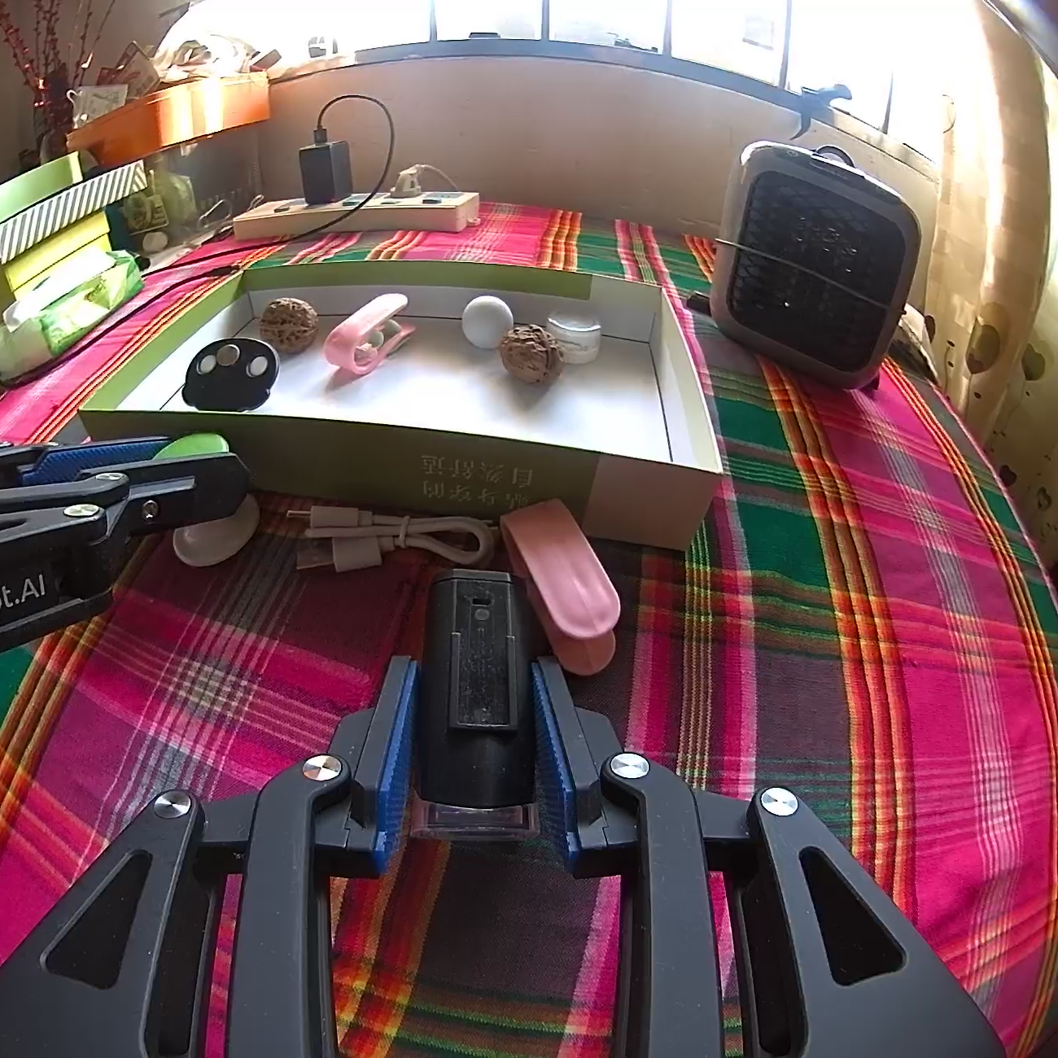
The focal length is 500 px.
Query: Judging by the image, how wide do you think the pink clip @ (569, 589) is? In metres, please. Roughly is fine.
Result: 0.02 metres, roughly.
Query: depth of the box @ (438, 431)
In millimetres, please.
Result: 137 millimetres, roughly.
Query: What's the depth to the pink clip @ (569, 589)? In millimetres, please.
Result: Around 122 millimetres.
